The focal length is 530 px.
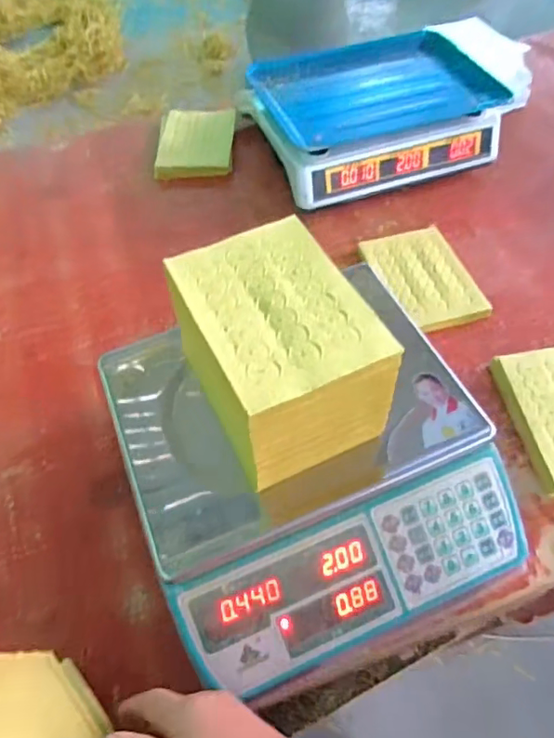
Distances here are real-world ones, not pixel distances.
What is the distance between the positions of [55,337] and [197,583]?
0.385 m

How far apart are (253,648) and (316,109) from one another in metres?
0.684

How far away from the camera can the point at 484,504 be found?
0.454 m

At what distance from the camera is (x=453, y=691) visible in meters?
1.145

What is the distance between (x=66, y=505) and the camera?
539 mm

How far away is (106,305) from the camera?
0.680 metres

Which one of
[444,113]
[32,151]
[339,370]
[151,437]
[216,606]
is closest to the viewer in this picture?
[339,370]

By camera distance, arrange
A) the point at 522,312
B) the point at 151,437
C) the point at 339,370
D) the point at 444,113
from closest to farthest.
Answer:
the point at 339,370
the point at 151,437
the point at 522,312
the point at 444,113

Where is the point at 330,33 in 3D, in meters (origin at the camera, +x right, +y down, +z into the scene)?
(0.223, -1.400, 2.222)

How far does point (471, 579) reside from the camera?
1.460 ft

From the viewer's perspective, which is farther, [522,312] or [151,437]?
[522,312]

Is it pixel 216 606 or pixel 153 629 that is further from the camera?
pixel 153 629

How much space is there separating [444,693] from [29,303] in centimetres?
113.1

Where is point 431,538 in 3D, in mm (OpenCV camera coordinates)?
(129, 142, 444)

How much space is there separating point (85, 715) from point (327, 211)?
64.5 cm

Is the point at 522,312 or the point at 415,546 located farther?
the point at 522,312

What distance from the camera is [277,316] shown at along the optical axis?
385 mm

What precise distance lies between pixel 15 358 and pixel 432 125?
24.91 inches

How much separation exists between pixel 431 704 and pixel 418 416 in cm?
96.8

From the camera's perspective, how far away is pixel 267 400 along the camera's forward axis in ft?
1.124

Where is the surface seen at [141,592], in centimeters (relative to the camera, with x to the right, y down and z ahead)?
(-12.4, 20.4, 48.6)

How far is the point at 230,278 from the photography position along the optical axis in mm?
408

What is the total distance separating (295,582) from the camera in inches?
16.73
